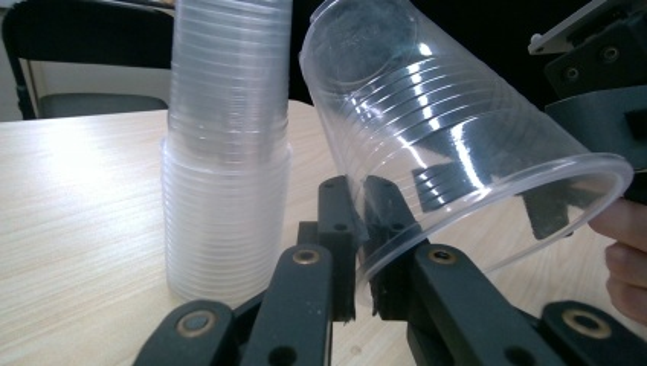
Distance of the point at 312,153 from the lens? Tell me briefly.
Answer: About 17.6 inches.
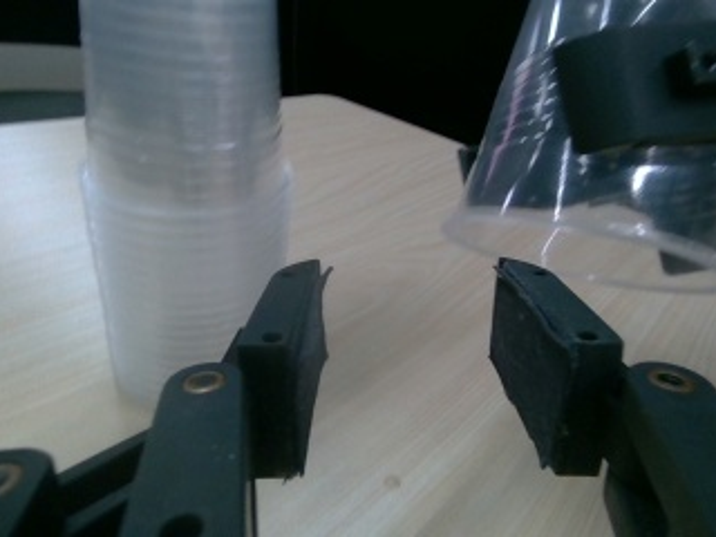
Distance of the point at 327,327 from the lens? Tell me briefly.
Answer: About 9.9 inches.
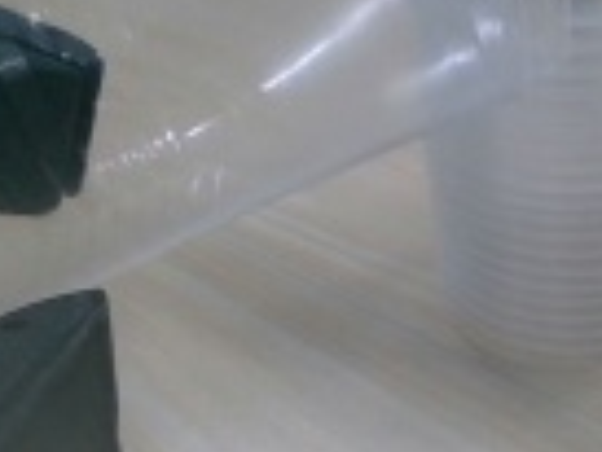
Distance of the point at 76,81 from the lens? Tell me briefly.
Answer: About 5.5 inches.
